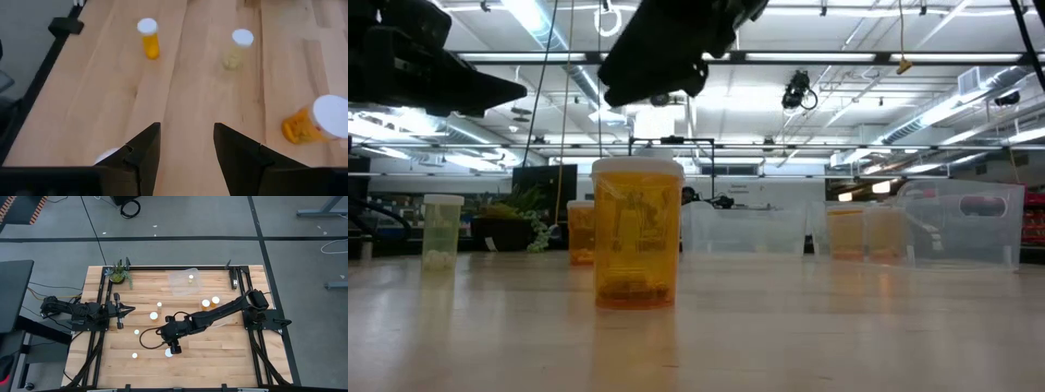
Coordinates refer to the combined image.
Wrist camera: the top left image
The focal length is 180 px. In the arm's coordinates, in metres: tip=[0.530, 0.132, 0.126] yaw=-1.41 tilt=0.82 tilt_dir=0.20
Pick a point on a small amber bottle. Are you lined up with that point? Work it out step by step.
Small amber bottle: at (148, 36)
Going straight down, the gripper lands at: (185, 158)
Offset right in the image ≈ -0.049 m
Offset up in the image ≈ 0.148 m
Image right, in the arm's axes = (cos(yaw), sin(yaw)) = (cos(-1.41), sin(-1.41)) = (0.160, -0.987)
Image up, in the arm's axes = (-sin(yaw), cos(yaw)) = (0.987, 0.160)
Move = offset right × image right + offset up × image up = -0.049 × (0.160, -0.987) + 0.148 × (0.987, 0.160) = (0.138, 0.072) m
New position = tip + move = (0.530, 0.132) + (0.138, 0.072) = (0.668, 0.204) m
Distance to move = √(0.138² + 0.072²) = 0.156 m
Lined up (within 0.02 m)? 0.156 ≥ 0.02, so no
